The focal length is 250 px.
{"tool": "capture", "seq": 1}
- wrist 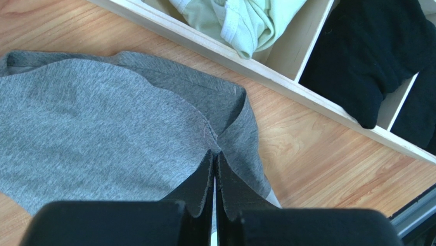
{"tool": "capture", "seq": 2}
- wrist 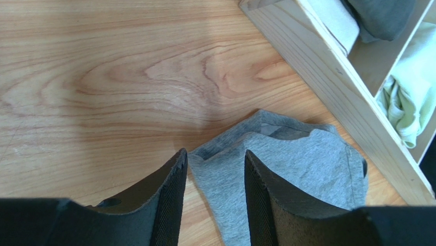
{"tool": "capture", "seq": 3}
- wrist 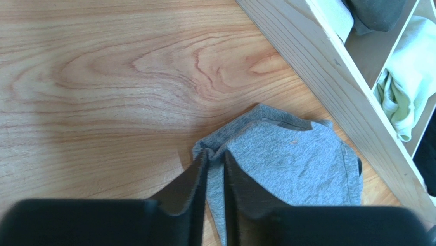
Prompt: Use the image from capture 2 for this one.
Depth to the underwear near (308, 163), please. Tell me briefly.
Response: 225 mm from the camera.

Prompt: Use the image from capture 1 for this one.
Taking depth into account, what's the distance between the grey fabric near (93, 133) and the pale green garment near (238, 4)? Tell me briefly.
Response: About 131 mm, straight-line.

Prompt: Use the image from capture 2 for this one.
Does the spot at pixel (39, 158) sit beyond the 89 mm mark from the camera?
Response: yes

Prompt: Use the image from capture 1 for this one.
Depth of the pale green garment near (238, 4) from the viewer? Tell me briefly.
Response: About 140 mm from the camera.

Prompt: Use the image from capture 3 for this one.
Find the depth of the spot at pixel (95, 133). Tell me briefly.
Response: 134 mm or so.

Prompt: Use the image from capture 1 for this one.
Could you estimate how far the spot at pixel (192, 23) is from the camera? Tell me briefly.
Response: Around 161 mm.

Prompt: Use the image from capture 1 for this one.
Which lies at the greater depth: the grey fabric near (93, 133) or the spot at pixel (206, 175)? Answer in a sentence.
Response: That would be the grey fabric near (93, 133).

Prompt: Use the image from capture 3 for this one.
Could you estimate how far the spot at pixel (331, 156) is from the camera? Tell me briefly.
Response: Close to 239 mm.

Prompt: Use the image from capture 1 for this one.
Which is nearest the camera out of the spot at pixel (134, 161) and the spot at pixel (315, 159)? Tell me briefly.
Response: The spot at pixel (134, 161).

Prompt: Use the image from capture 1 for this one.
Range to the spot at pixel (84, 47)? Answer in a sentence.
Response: It's roughly 169 mm from the lens.

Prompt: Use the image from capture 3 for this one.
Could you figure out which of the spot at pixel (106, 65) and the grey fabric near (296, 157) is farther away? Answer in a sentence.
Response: I think the grey fabric near (296, 157).

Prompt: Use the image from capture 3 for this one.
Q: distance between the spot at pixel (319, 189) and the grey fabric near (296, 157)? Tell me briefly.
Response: Looks like 55 mm.

